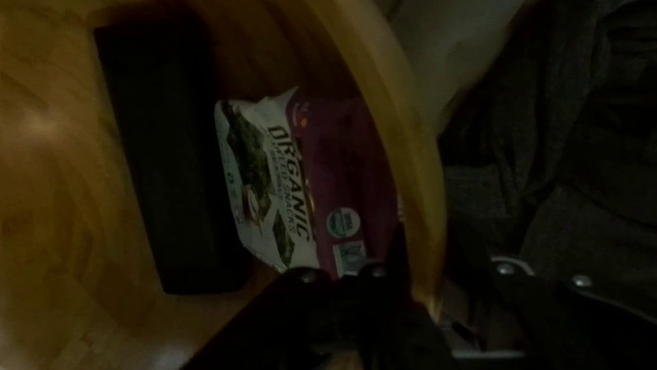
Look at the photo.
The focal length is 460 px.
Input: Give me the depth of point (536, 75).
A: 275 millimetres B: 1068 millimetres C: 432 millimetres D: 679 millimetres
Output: D
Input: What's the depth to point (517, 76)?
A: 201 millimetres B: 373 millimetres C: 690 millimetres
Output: C
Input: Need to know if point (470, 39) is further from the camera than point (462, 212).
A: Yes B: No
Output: B
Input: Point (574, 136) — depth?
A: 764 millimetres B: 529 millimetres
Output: A
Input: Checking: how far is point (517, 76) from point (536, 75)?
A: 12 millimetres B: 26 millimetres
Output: B
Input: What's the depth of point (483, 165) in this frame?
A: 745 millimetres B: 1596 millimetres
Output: A
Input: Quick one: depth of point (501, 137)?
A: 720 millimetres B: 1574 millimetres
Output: A
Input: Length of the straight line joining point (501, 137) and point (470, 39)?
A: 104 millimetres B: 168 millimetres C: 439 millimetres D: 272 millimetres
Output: B
